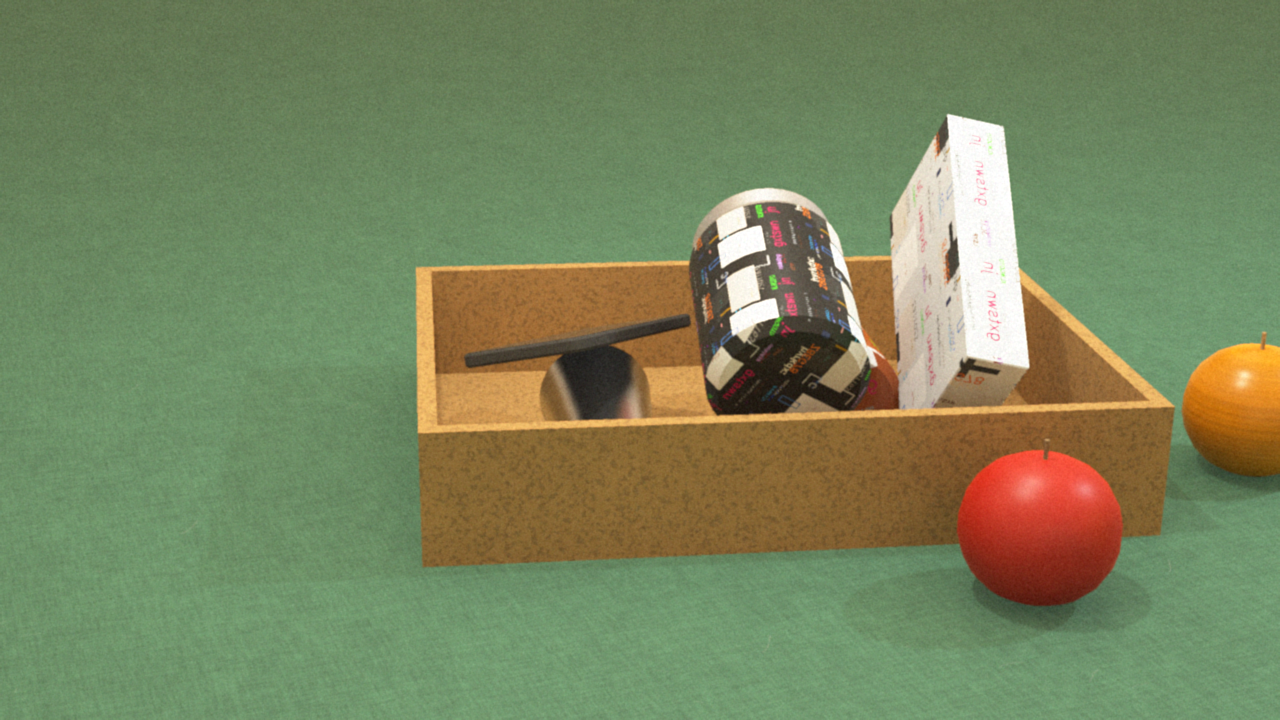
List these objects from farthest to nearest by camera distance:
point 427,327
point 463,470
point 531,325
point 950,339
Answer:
point 531,325 > point 427,327 > point 950,339 > point 463,470

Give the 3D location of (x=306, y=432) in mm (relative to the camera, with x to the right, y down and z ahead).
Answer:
(-206, 45, 1120)

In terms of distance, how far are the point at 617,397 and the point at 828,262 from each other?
13.8 cm

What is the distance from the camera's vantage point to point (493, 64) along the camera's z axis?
2349 mm

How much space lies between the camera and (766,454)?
0.944m

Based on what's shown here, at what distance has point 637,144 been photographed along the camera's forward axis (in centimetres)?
190.5

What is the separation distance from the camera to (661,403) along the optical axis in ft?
3.825

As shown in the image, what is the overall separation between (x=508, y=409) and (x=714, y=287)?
0.714 feet

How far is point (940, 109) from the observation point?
2097 millimetres

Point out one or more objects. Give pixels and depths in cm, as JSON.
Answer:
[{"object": "phone", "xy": [576, 341], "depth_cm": 96.7}]

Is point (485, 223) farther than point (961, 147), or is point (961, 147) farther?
point (485, 223)

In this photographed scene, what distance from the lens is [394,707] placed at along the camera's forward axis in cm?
80.7

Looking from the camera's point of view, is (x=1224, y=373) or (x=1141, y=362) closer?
(x=1224, y=373)

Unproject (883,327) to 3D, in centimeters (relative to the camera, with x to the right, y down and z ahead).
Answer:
(16.7, -2.2, 124.2)

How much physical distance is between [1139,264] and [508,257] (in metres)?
0.520

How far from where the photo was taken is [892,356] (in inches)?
49.20

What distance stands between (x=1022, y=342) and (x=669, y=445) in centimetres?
20.1

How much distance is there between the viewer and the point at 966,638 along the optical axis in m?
0.874
